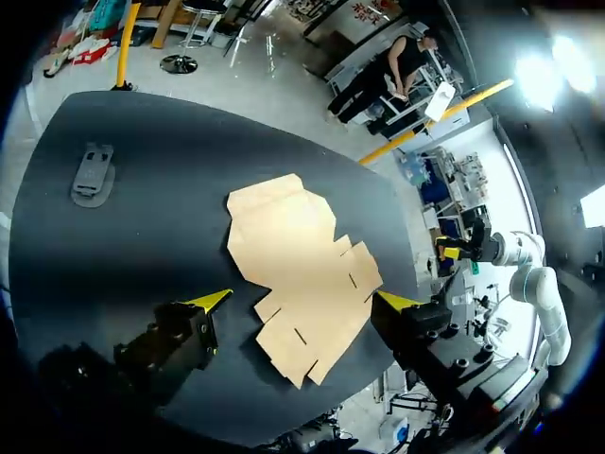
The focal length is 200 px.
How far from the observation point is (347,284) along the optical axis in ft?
1.428

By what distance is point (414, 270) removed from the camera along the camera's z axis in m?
0.715

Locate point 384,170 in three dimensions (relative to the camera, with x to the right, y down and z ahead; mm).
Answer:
(1221, -782, 2806)

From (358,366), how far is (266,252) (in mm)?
364

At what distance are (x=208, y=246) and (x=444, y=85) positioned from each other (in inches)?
49.12

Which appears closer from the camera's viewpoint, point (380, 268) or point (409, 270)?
point (380, 268)

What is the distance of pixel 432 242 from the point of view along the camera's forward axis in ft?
11.410

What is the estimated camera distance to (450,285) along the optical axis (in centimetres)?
117.4

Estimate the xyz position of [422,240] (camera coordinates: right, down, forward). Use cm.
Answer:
(205.2, 32.5, 303.8)

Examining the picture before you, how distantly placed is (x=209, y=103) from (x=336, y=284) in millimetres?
1566

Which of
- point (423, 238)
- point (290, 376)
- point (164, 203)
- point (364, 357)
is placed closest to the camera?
point (164, 203)

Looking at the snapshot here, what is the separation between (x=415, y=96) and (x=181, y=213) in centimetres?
396.0

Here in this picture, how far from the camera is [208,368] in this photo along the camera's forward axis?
0.208 metres

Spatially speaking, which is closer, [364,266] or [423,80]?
[364,266]

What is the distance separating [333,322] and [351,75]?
3.236 meters

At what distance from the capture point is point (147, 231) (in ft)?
0.721

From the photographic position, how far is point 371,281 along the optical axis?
1.631 feet

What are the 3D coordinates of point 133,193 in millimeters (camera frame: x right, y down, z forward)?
(-254, -43, 215)

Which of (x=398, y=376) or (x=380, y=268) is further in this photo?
(x=398, y=376)

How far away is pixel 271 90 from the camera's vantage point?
1749mm

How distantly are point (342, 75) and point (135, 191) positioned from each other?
3.328 meters

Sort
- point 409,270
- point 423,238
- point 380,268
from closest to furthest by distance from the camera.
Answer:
point 380,268
point 409,270
point 423,238

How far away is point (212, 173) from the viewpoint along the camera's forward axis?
31.2 cm
